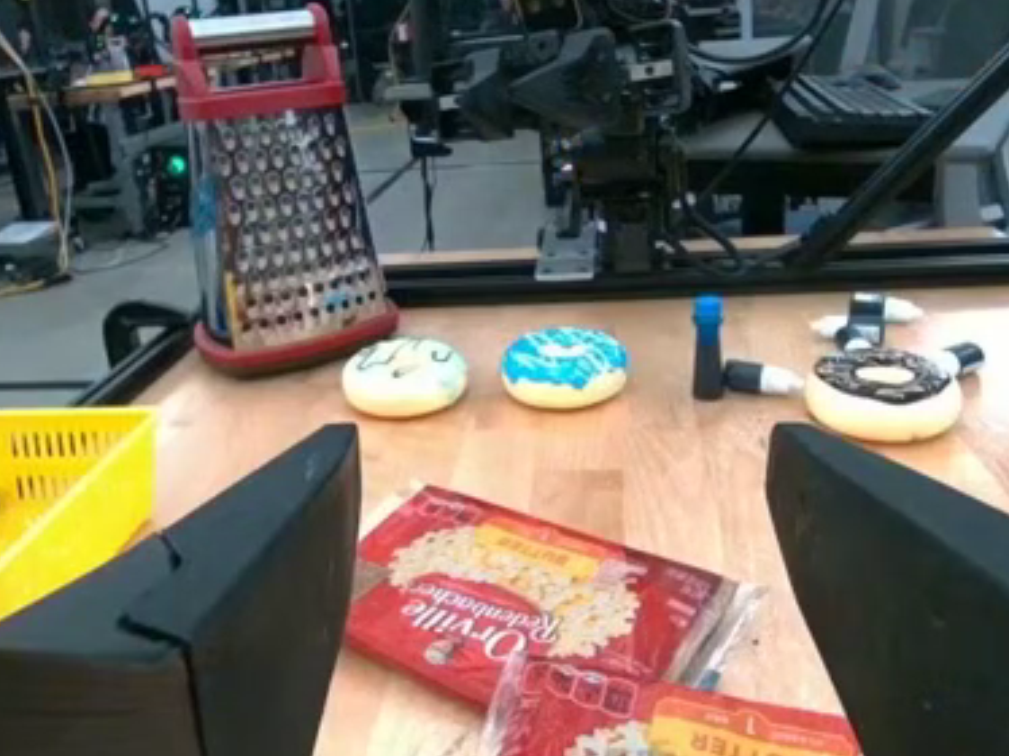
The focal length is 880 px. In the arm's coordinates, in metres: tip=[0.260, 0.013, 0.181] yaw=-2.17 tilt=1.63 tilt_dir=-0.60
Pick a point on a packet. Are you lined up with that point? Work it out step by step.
Packet: at (540, 589)
Going straight down, the gripper lands: below the picture
Offset right in the picture ≈ -0.003 m
Offset up in the picture ≈ 0.214 m
Picture right, in the arm's axes = (cos(yaw), sin(yaw)) = (cos(-2.17), sin(-2.17)) = (-0.564, -0.826)
Picture up, in the arm's axes = (-sin(yaw), cos(yaw)) = (0.826, -0.564)
Move = offset right × picture right + offset up × picture up = -0.003 × (-0.564, -0.826) + 0.214 × (0.826, -0.564) = (0.178, -0.118) m
New position = tip + move = (0.260, 0.013) + (0.178, -0.118) = (0.438, -0.105) m
Length of the move = √(0.178² + (-0.118)²) = 0.214 m
Lined up (within 0.02 m)? 0.214 ≥ 0.02, so no
